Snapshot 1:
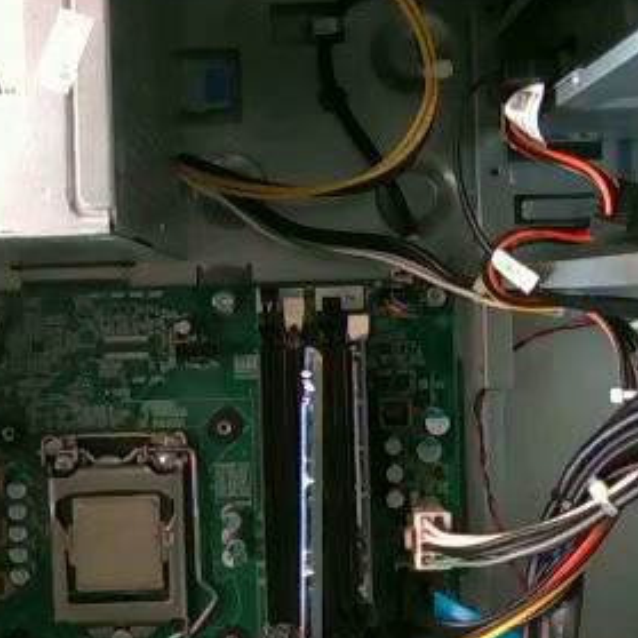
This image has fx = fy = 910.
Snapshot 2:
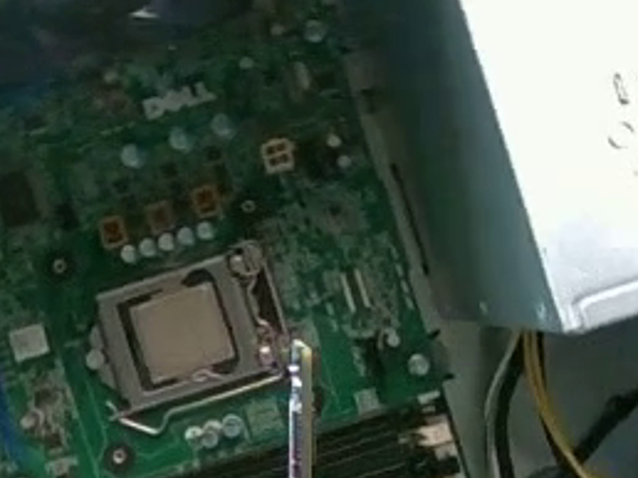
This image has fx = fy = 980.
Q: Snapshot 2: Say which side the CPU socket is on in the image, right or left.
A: left
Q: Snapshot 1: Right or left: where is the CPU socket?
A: left
